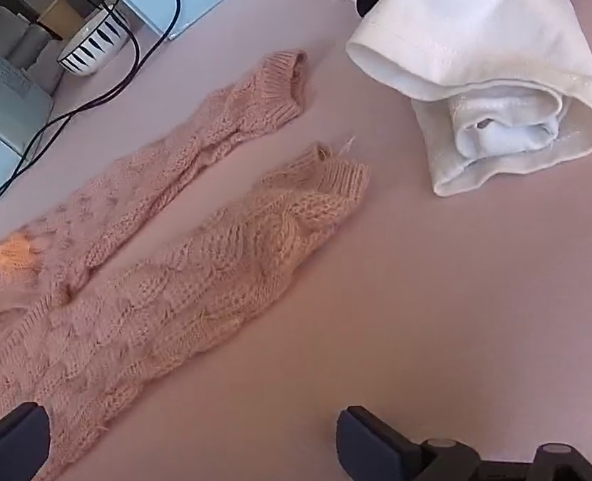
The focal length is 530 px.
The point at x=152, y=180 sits 12.8 in from the camera.
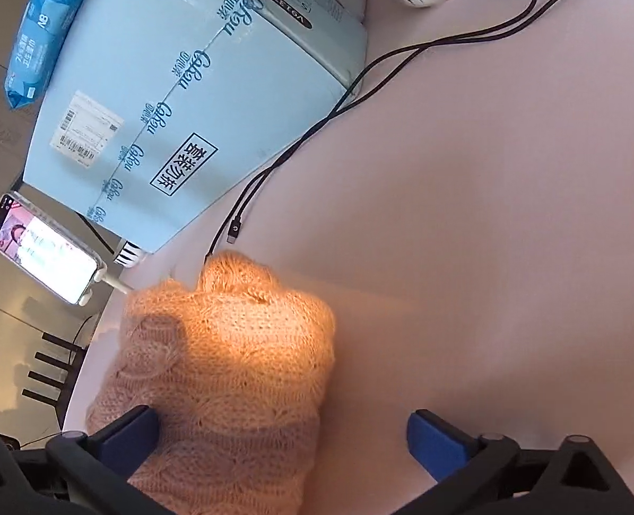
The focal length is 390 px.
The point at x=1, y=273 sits 52.2 in from the camera.
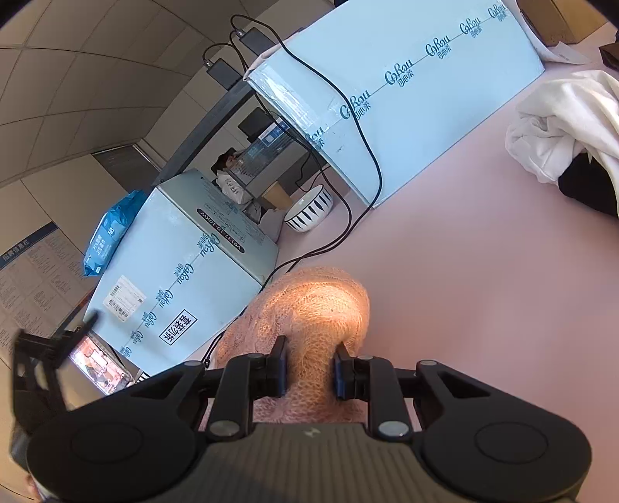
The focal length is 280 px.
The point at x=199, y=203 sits 19.6 in from the camera.
